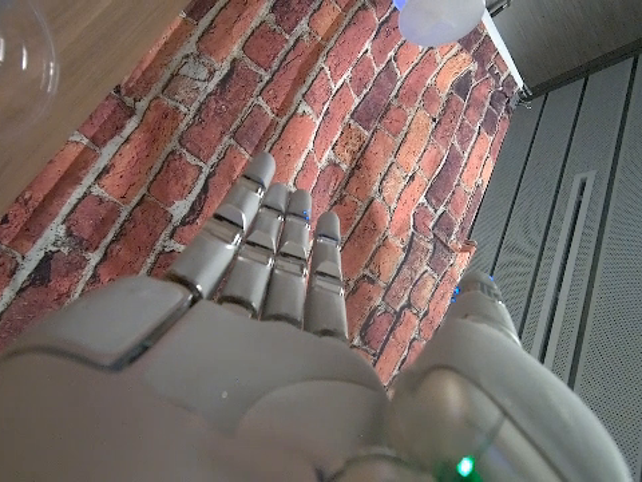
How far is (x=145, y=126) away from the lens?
51.1cm

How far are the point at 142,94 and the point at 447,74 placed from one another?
80.8 cm

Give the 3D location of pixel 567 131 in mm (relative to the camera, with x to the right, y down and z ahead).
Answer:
(1426, -580, 1805)

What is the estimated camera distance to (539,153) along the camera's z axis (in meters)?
1.87

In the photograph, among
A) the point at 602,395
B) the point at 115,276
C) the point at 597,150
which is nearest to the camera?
the point at 115,276

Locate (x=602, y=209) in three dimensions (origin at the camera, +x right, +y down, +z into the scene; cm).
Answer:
(128.7, -13.0, 142.3)

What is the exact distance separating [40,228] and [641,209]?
1.98 metres

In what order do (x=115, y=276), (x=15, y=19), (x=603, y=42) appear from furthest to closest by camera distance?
(x=603, y=42)
(x=115, y=276)
(x=15, y=19)

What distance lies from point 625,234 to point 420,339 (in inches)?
46.26

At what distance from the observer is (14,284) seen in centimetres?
42.5

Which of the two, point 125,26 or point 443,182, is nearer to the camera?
point 125,26

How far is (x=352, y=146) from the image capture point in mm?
712

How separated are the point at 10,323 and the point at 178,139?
0.36 metres

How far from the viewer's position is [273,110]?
58.2 centimetres

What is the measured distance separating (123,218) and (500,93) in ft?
3.82

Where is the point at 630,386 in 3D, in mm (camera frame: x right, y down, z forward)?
(1043, 455, 1033)

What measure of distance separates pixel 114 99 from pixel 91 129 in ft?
0.20

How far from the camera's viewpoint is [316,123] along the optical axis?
627mm

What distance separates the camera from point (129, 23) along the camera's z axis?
410 millimetres

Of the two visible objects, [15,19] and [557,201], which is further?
[557,201]

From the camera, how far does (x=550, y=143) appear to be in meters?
1.85

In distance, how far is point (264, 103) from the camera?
57.7 centimetres

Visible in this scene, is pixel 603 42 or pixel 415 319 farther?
pixel 603 42
